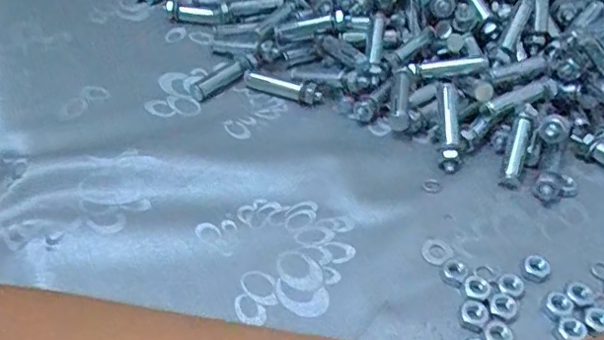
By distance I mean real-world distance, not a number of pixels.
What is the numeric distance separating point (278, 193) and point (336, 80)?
10.0 cm

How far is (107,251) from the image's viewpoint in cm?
27.5

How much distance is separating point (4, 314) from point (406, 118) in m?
0.240

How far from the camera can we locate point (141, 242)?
28.0 cm

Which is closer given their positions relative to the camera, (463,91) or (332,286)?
(332,286)

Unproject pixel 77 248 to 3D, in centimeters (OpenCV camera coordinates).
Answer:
(-11.2, 3.9, 27.4)

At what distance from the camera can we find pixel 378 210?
30.5 centimetres

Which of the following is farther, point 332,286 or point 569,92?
point 569,92

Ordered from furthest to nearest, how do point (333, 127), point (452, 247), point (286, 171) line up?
point (333, 127), point (286, 171), point (452, 247)

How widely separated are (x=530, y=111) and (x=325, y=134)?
12.6 centimetres

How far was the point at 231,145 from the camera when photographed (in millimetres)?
329

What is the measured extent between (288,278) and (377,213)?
0.064 metres

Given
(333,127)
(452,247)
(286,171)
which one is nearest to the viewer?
(452,247)

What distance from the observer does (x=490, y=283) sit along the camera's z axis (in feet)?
0.888

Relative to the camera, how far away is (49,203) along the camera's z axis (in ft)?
0.959

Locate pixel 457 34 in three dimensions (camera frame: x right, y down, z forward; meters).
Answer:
(0.107, -0.093, 0.378)

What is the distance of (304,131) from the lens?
0.349 metres

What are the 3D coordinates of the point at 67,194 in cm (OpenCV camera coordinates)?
(-12.6, 1.3, 29.7)

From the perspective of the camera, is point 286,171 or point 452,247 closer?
point 452,247

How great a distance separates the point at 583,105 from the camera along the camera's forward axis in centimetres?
35.6

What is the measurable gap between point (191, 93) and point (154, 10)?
0.130 m

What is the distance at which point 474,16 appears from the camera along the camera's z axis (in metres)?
0.378

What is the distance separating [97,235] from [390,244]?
15.1 cm
